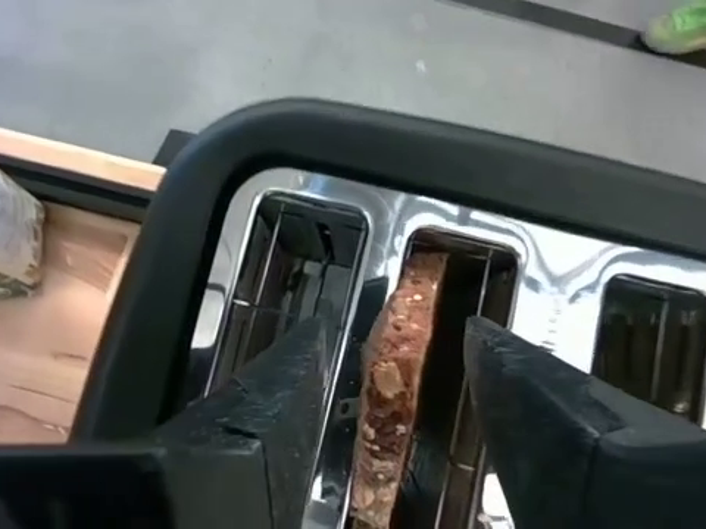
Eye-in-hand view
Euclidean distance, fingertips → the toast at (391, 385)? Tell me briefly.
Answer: The toast at (391, 385) is 23 mm away.
